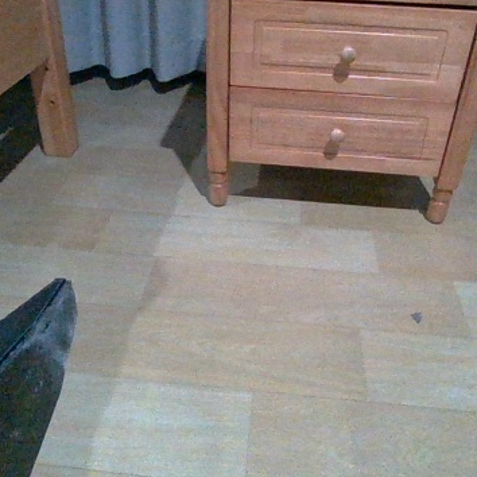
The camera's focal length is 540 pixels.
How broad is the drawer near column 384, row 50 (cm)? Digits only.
13.3
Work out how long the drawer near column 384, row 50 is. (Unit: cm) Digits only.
36.0
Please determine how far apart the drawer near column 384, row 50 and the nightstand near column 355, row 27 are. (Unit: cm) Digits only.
5.8
